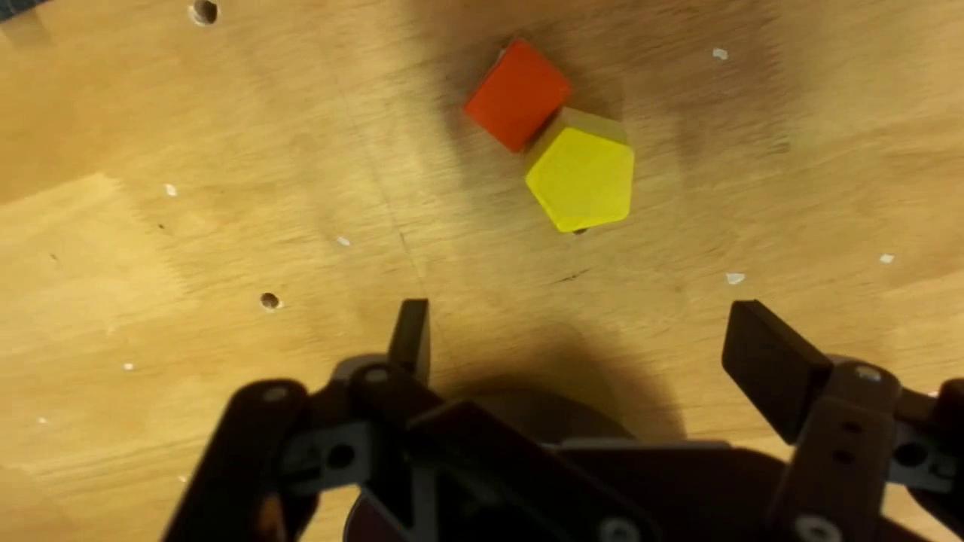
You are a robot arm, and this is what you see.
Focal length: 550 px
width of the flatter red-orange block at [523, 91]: 3.3 cm
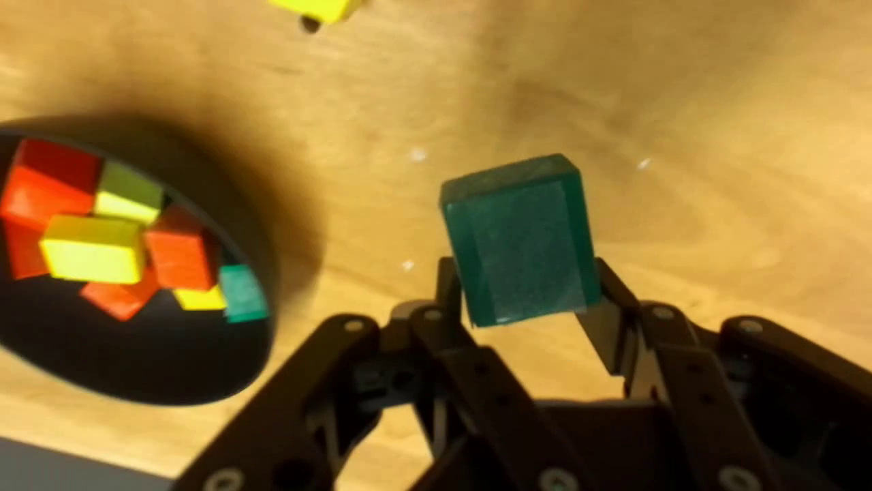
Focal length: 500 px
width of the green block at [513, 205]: 3.7 cm
